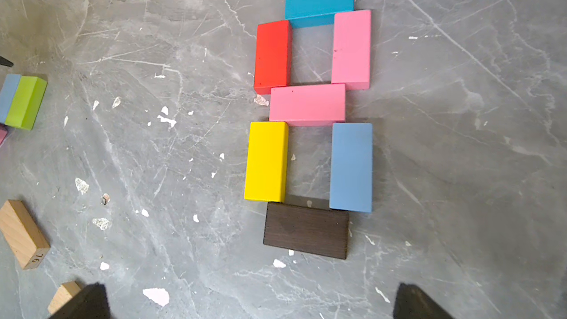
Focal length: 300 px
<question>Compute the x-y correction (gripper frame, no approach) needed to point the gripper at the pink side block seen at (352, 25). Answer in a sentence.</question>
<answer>The alignment correction needed for the pink side block seen at (352, 25) in the gripper frame is 8.5 cm right and 4.9 cm up.</answer>
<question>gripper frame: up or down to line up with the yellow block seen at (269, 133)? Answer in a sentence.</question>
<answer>In the gripper's frame, pointing straight at the yellow block seen at (269, 133) requires the gripper to move down.</answer>
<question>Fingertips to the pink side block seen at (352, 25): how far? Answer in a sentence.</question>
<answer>The pink side block seen at (352, 25) is 21.6 cm away.</answer>
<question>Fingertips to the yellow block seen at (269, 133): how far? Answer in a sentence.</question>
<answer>The yellow block seen at (269, 133) is 15.7 cm away.</answer>
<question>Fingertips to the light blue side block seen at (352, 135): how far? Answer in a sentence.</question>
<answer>The light blue side block seen at (352, 135) is 15.6 cm away.</answer>
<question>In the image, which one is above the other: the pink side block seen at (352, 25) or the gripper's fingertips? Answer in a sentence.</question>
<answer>The pink side block seen at (352, 25) appears above the gripper's fingertips in the image.</answer>
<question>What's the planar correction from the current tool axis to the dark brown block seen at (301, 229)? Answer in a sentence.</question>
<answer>In the tool frame, pointing the fingers straight at the dark brown block seen at (301, 229) calls for a shift of 4.0 cm right and 6.8 cm down.</answer>
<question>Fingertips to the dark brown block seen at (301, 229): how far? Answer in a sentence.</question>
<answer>The dark brown block seen at (301, 229) is 12.8 cm away.</answer>
